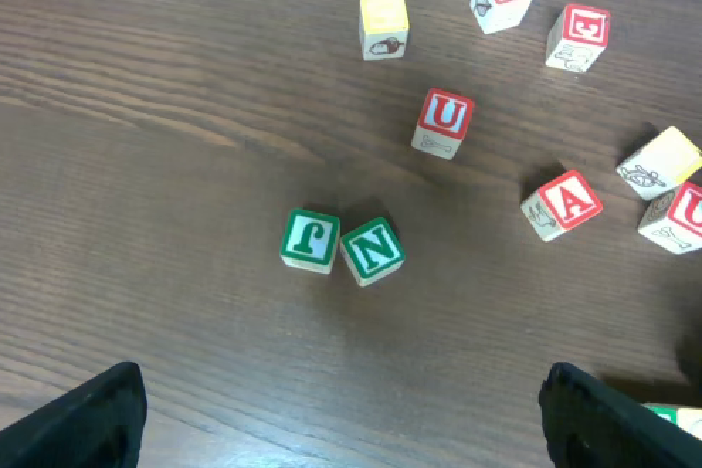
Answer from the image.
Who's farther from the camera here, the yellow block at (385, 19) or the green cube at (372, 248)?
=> I'd go with the yellow block.
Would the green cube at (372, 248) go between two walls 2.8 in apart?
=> yes
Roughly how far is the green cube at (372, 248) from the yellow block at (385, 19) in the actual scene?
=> ~15.9 cm
